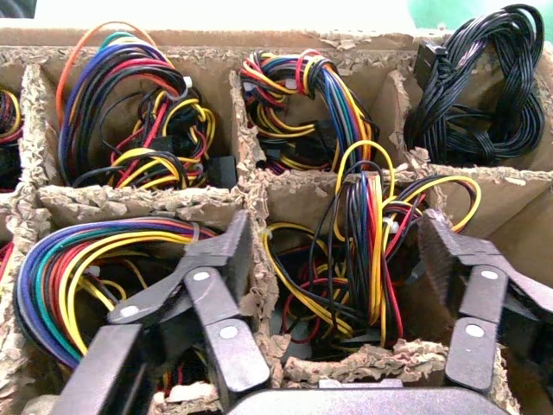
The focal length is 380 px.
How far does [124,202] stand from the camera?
0.560 feet

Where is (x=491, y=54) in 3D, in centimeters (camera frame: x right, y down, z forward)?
(12.8, -9.1, 21.3)

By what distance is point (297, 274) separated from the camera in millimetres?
229

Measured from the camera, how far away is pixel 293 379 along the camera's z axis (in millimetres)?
145

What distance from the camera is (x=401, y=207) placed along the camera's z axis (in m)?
0.179

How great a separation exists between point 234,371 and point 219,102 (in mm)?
164

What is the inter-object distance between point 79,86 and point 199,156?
63 mm

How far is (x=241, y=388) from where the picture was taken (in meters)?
0.072

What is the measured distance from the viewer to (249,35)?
7.60 inches

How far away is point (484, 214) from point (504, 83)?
3.19 inches

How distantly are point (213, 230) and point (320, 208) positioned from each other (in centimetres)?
5.6

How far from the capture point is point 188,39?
0.189 meters

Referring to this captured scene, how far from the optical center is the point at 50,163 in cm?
17.6

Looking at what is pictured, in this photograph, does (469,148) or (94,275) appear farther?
(469,148)

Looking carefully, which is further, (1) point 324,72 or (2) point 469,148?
(2) point 469,148

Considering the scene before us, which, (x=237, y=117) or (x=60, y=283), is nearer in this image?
(x=60, y=283)

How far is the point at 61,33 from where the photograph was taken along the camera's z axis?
18.0 centimetres

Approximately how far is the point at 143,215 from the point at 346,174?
9.5cm

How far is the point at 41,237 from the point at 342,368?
5.31 inches

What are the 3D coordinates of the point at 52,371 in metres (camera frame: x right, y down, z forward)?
(-0.085, 0.062, 0.150)

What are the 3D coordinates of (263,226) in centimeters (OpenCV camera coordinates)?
(-0.5, 0.9, 17.4)
